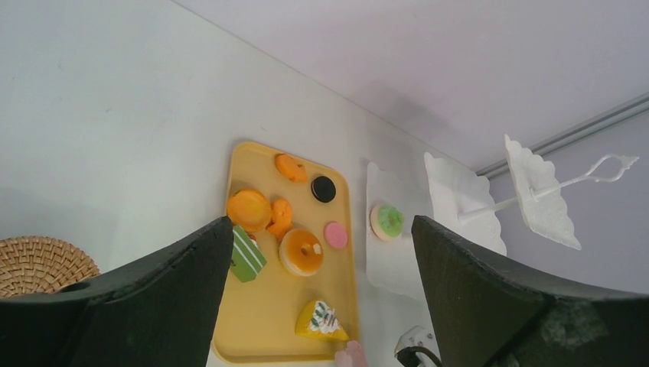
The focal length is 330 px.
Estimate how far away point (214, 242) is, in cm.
12.4
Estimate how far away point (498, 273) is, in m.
0.082
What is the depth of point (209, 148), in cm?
47.8
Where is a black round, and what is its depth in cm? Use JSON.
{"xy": [323, 187], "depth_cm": 56.9}
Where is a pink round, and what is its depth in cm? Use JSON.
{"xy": [334, 229], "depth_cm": 55.2}
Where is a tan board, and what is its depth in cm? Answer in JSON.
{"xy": [262, 303], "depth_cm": 42.8}
